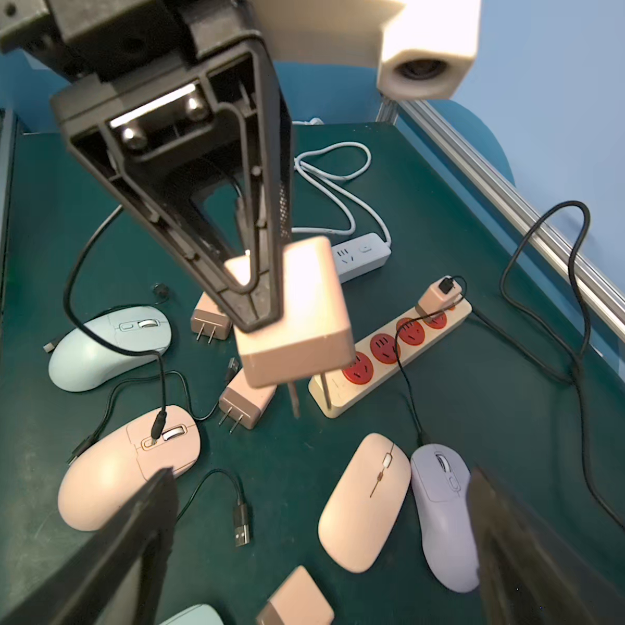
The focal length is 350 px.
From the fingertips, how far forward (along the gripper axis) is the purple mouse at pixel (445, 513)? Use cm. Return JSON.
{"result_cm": 14.8}
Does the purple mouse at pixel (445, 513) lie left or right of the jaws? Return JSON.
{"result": "right"}
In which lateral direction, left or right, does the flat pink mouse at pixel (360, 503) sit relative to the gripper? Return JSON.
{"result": "right"}
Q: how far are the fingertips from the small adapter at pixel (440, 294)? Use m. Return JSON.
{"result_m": 0.389}
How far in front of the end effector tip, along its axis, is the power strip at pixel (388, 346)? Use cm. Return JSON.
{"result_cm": 29.7}
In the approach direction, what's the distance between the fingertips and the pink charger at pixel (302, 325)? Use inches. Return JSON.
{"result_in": 2.0}
